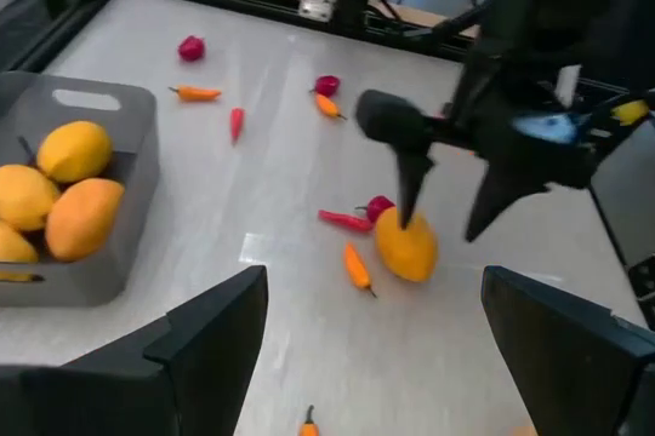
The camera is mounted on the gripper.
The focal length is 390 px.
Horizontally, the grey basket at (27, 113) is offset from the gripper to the left.
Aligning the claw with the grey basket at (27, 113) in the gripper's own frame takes 307 millimeters to the left and 27 millimeters up.
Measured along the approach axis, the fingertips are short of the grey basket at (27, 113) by 281 millimeters.
